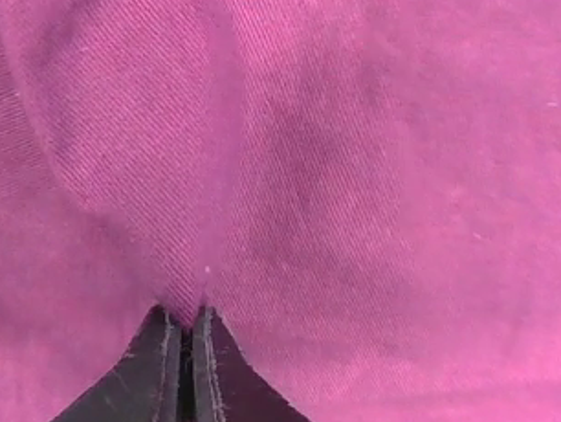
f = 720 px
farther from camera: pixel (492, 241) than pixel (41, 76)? Yes
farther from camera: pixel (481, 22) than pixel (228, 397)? Yes
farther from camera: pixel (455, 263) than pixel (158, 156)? Yes
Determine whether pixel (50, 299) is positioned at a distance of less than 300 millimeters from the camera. Yes
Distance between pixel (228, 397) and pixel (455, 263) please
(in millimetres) About 75 millimeters
